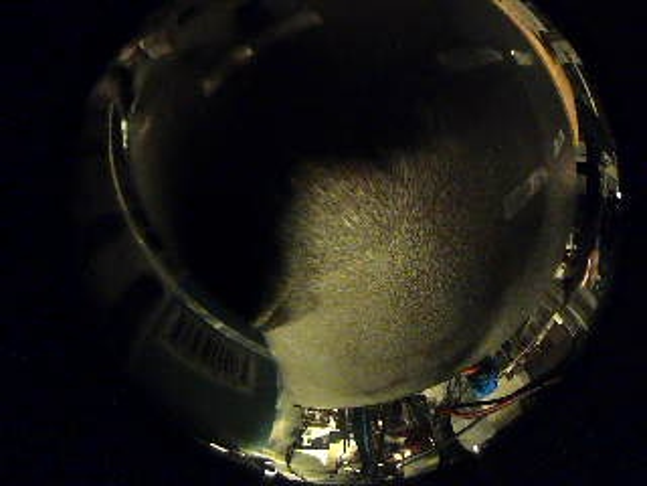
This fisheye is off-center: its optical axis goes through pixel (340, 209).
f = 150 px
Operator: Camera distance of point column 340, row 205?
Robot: 1.8 inches
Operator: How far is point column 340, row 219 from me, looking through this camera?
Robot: 1.8 inches
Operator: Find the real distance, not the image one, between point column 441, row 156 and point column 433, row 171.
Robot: 0.2 inches
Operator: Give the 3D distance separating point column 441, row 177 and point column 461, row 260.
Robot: 1.3 inches
